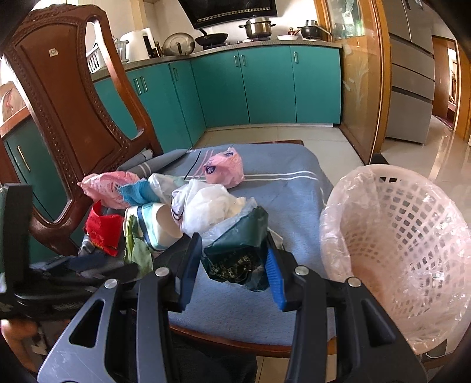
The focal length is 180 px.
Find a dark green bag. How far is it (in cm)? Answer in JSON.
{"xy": [236, 258], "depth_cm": 10.8}
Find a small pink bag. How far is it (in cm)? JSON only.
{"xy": [224, 168], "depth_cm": 28.6}
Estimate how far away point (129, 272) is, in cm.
13.6
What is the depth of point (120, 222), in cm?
23.2
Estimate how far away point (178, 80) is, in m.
1.131
